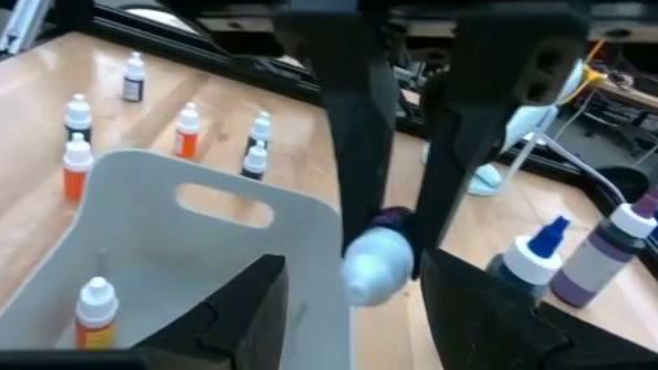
Work out how far the spot at x=25, y=190 is from the spot at x=249, y=9.
a. 23.6 cm
b. 46.2 cm
=> a
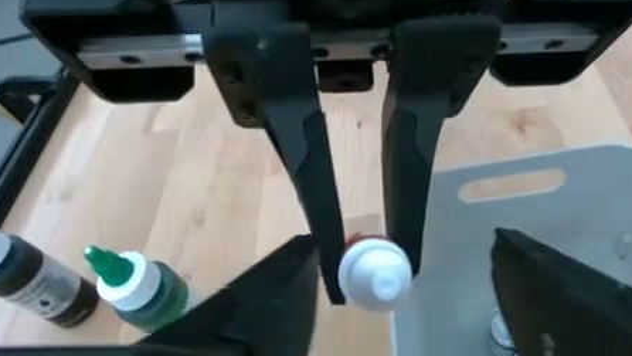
Work out how far the spot at x=82, y=265 is from the spot at x=482, y=352.
a. 15.5 cm
b. 60.7 cm
c. 30.6 cm
=> c
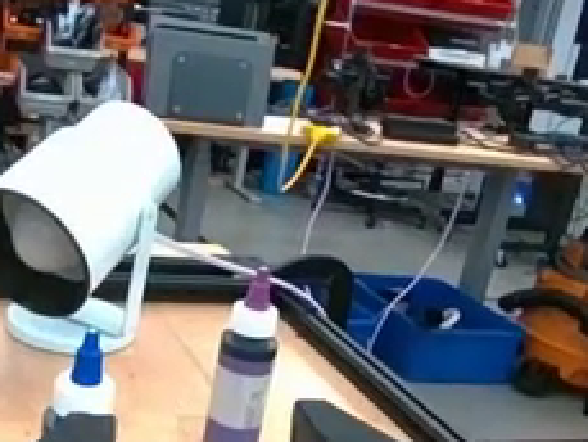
Work out how far the spot at x=558, y=263 is from the spot at x=147, y=21.
a. 291.4 cm
b. 150.9 cm
c. 562.7 cm
=> b
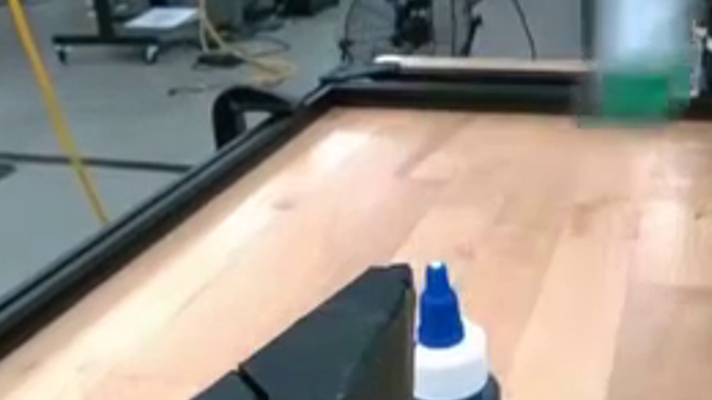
Work out how far the spot at x=269, y=9 is from the spot at x=17, y=152.
a. 174.4 cm
b. 41.5 cm
c. 357.5 cm
d. 85.0 cm
=> a
